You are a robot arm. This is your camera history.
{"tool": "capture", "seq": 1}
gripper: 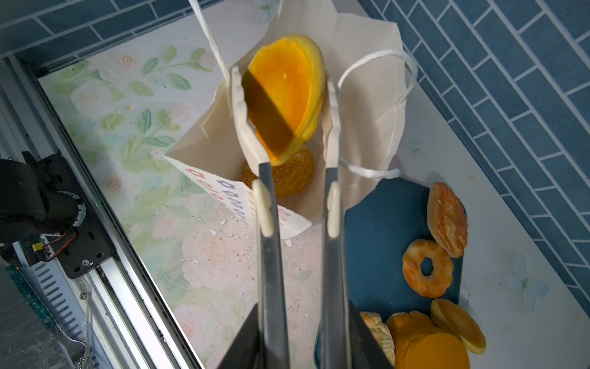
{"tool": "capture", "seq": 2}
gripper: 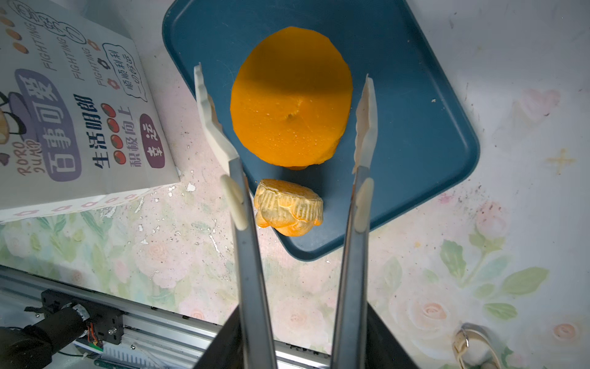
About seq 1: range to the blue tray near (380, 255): 42.6 centimetres
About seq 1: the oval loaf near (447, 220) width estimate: 7.7 centimetres
